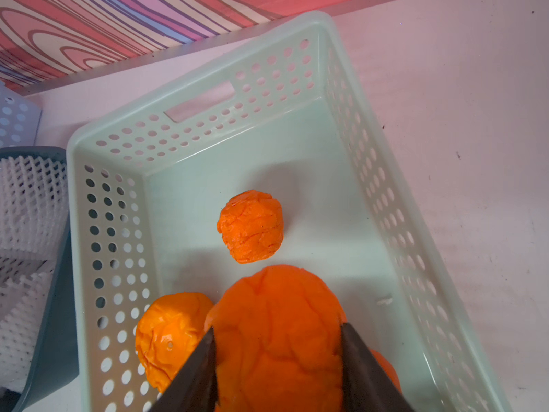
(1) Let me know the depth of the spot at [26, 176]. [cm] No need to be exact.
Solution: Maybe 26 centimetres.
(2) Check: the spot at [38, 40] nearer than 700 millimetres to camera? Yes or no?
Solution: Yes.
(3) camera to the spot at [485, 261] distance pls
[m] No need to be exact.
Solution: I'd estimate 0.19 metres.
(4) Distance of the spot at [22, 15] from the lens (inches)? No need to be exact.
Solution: Looks like 12 inches.
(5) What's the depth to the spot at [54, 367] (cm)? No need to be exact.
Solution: About 22 centimetres from the camera.
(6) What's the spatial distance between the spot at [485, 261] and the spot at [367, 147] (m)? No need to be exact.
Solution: 0.14 metres or so.
